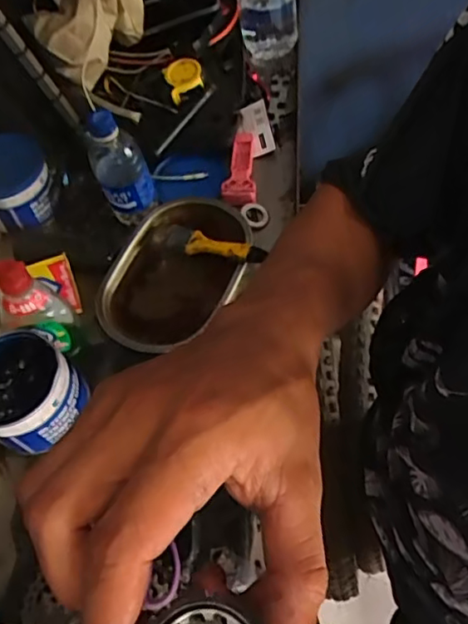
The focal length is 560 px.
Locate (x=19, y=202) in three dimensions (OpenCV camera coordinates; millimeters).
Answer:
(-266, -137, 712)

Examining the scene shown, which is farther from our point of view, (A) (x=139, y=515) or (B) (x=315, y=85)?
(B) (x=315, y=85)

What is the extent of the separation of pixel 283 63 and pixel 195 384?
80.8 cm

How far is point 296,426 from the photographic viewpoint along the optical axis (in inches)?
9.00

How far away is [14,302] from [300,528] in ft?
1.433

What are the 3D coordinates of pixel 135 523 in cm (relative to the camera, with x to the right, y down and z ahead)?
(-3.1, 6.7, 18.3)

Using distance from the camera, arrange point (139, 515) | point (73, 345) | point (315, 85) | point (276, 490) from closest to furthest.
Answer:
point (139, 515)
point (276, 490)
point (73, 345)
point (315, 85)

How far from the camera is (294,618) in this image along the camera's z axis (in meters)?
0.198

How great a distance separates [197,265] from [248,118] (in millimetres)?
248

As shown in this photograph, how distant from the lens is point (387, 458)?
52.8 centimetres

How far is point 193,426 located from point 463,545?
270 mm

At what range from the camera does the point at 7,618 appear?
0.534 m

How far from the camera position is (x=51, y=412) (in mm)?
553

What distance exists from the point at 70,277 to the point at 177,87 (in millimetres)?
301

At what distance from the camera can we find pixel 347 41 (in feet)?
3.404

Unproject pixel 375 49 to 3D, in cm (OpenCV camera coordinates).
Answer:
(28.3, -52.5, 109.5)

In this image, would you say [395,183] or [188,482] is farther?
[395,183]

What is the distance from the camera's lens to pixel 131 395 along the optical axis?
21.9 centimetres

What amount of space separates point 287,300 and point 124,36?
693 millimetres

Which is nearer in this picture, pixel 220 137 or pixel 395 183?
pixel 395 183

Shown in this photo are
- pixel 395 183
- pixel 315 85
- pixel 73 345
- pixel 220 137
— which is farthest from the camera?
pixel 315 85

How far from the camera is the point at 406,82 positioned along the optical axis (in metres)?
1.235

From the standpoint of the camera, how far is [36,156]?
29.59 inches
